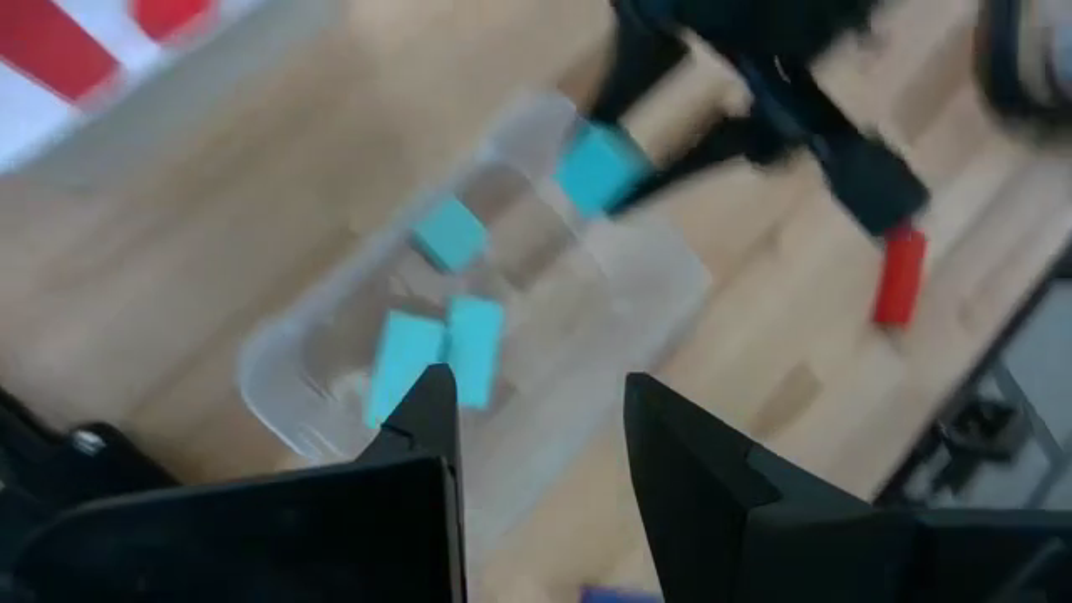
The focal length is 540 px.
Image-space vertical direction needed to move the blue bar block seen at (605, 164) onto the red block seen at (64, 47): up or down?
up
If you use the blue bar block seen at (605, 164) as a reference, is the red block seen at (64, 47) on the left or the right in the photo?
left
is the blue bar block seen at (605, 164) less than 5 centimetres across
(Y/N)
Y.
